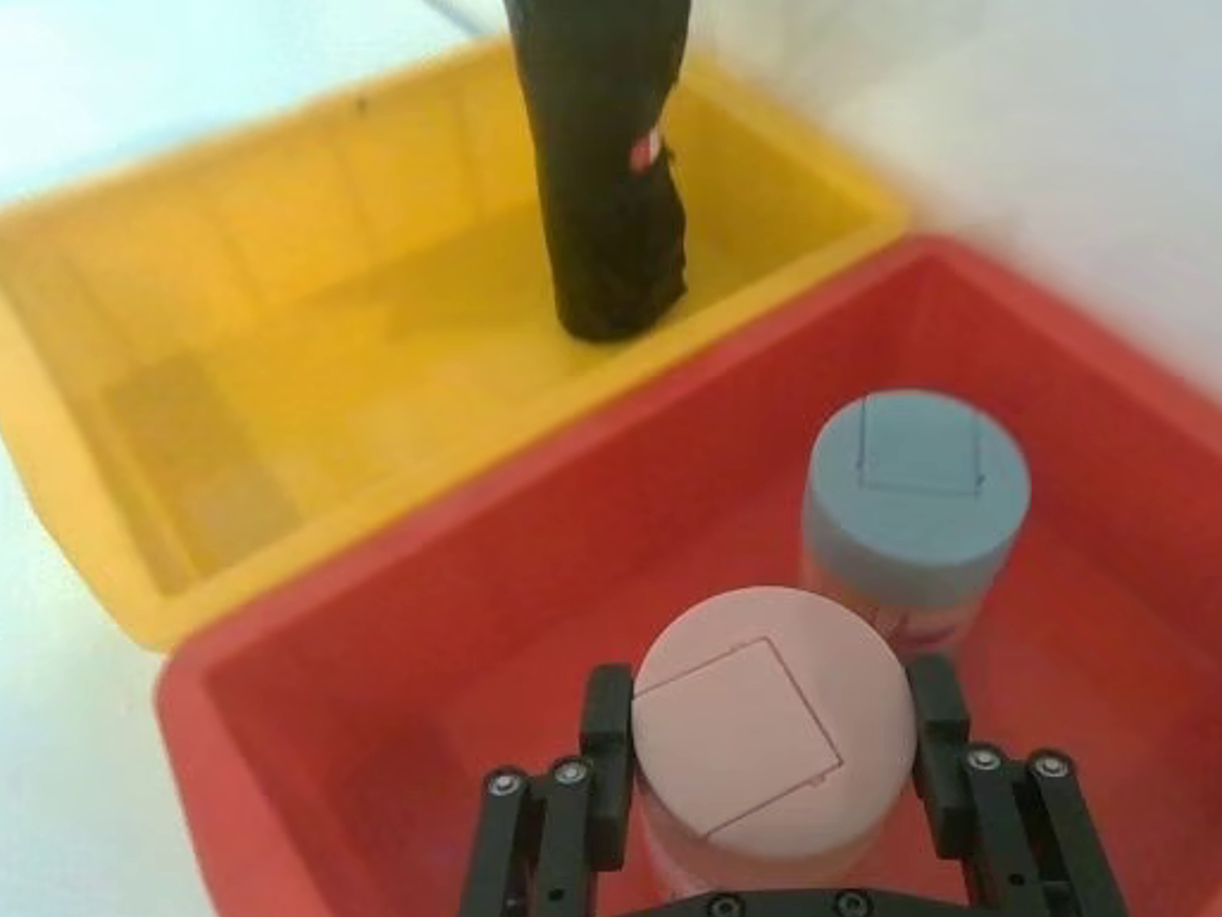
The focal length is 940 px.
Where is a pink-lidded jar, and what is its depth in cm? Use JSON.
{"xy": [753, 815], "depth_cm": 15.3}
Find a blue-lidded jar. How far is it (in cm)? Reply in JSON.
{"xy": [920, 477], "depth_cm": 21.0}
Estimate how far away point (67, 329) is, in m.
0.306
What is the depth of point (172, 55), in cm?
47.0
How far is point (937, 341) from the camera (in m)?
0.291
